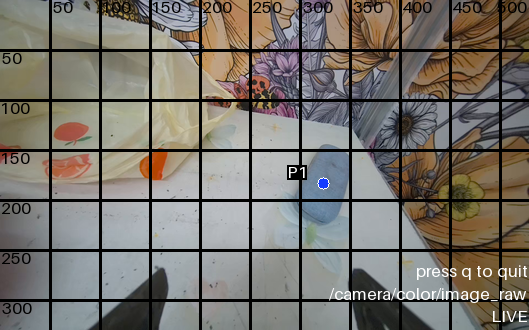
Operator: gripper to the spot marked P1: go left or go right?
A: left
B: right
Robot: B
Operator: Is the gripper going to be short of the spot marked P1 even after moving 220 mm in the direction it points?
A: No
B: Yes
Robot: A
